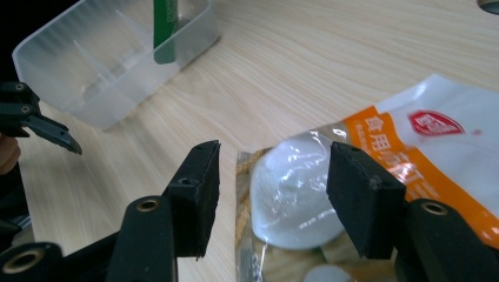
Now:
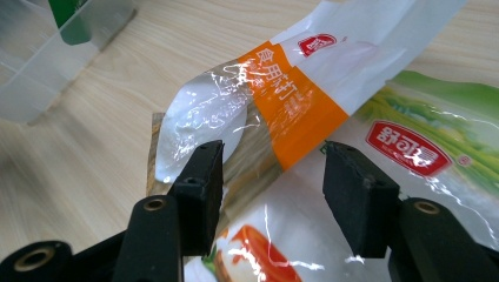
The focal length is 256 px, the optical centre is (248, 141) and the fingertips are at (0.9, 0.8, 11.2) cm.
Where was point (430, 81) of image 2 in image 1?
out of view
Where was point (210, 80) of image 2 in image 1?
[314, 139]
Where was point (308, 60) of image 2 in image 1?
[432, 145]
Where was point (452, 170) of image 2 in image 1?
out of view
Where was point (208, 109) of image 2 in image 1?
[315, 171]
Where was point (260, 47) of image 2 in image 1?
[366, 112]
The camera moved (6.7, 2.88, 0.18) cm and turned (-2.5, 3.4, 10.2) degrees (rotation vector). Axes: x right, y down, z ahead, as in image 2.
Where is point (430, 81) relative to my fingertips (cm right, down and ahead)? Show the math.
Match in image 1: out of view, so can't triangulate
Depth ≈ 15.1 cm
Right of the camera = (x - centre x) × depth / focal length = (430 - 248) × 15.1 / 256 = 10.7 cm
Down from the camera = (y - centre y) × depth / focal length = (81 - 141) × 15.1 / 256 = -3.5 cm
Offset = (right, down, depth) - fingertips = (10.7, -3.5, 15.1) - (0.9, 0.8, 11.2) = (9.8, -4.3, 3.9) cm
Would closing now pinch that exact spot? no
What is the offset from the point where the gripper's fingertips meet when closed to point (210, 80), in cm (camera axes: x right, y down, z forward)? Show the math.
Match in image 1: (314, 139)
Lens distortion: small
Corrected for the turn = (314, 139) rotated by (2.5, -3.4, -10.2) degrees = (296, 118)
Shift in x = 296 - 210 = 86 px
Pixels from centre = 296 - 248 = 48 px
Depth = (focal length × move right - pixels from centre × move ahead) / shift = (256 × 6.7 - 48 × 0.18) / 86 = (1715.2 - 8.64) / 86 = 1706.56 / 86 = 19.8 cm
Right of the camera = (x - centre x) × depth / focal length = (210 - 248) × 19.8 / 256 = -2.9 cm
Down from the camera = (y - centre y) × depth / focal length = (80 - 141) × 19.8 / 256 = -4.7 cm
Offset = (right, down, depth) - fingertips = (-2.9, -4.7, 19.8) - (0.9, 0.8, 11.2) = (-3.8, -5.5, 8.6) cm
Would closing now pinch that exact spot? no
